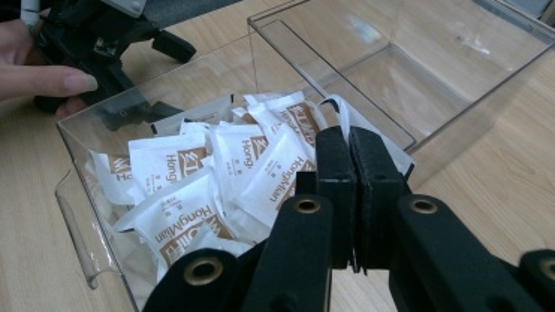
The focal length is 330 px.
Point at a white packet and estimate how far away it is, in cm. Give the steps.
Location: (166, 157)
Endpoints: (133, 169), (202, 161)
Size in the image = sqrt((202 - 133)^2 + (169 - 161)^2) = 69 px
Physical size ≈ 4.4 cm
Depth = focal length * physical size / size in the image = 330 * 4.4 / 69 = 21.0 cm
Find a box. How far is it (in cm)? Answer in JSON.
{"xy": [404, 41], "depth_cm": 39.2}
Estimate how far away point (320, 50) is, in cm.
32.7
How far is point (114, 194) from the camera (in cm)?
20.2
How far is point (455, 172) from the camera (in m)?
0.30
